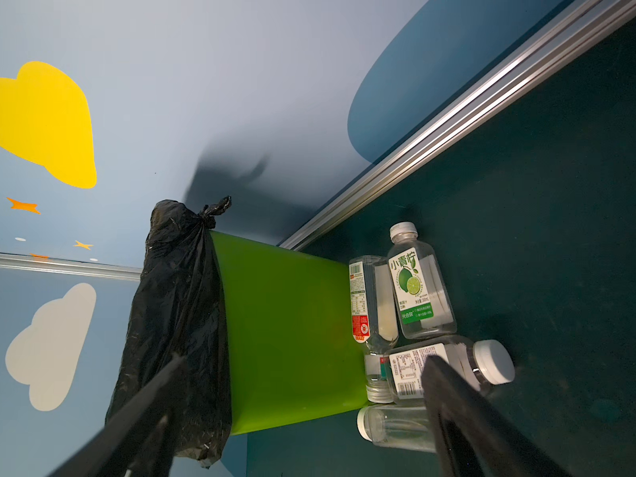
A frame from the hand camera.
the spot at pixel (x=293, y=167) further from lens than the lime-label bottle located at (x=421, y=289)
Yes.

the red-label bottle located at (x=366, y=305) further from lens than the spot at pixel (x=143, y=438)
Yes.

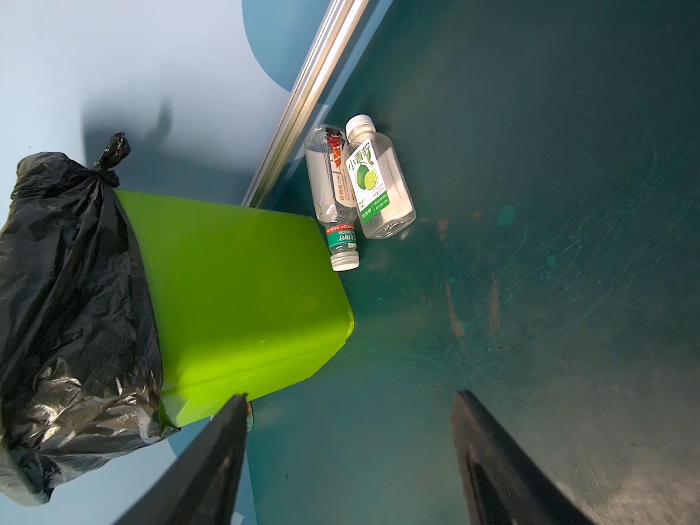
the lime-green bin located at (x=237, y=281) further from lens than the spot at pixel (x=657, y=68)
Yes.

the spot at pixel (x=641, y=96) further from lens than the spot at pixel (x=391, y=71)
No.

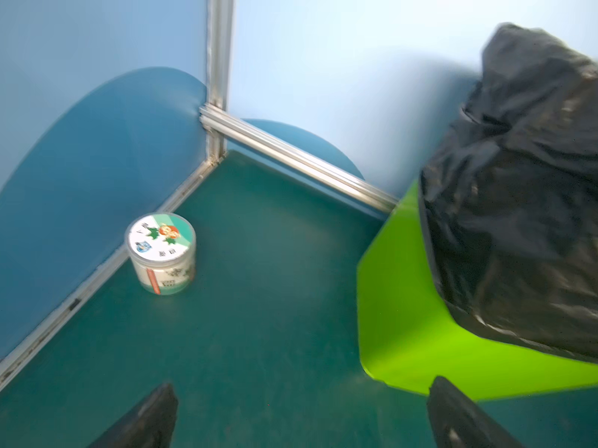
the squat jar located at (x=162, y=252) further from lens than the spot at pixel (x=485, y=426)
Yes.

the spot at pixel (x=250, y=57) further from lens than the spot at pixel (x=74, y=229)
Yes.

